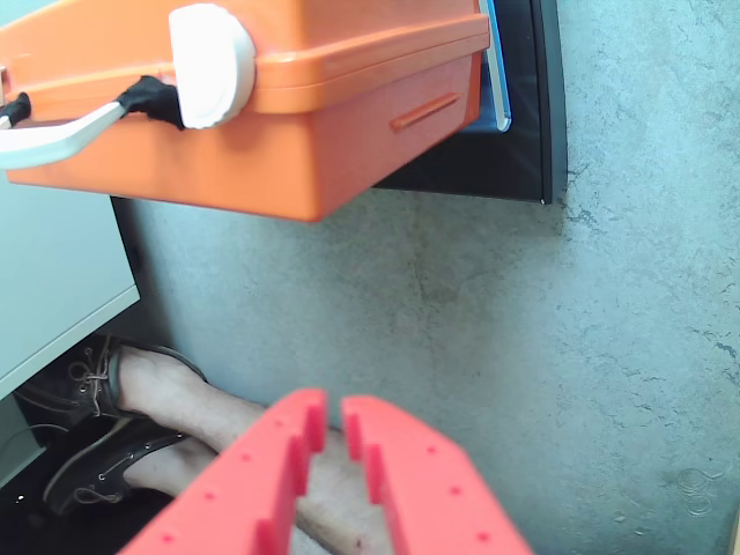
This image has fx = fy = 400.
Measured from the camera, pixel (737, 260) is 0.224 metres away.
